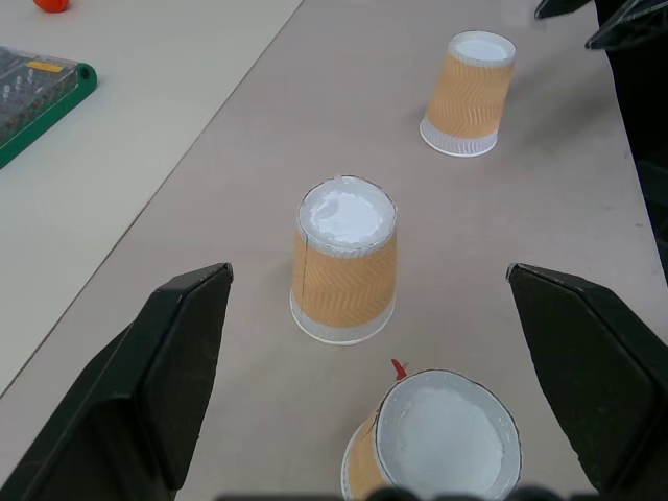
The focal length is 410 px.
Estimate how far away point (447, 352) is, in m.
0.249
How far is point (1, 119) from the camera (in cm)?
36.1
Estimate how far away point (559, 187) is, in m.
0.343
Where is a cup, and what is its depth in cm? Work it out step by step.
Position in the image: (460, 122)
Endpoints: (453, 154), (481, 31)
Size in pixels = sqrt((481 - 453)**2 + (154 - 31)**2) = 126 px
True size ~ 10.1 cm
Distance = focal length * true size / size in pixels = 410 * 10.1 / 126 = 32.9 cm
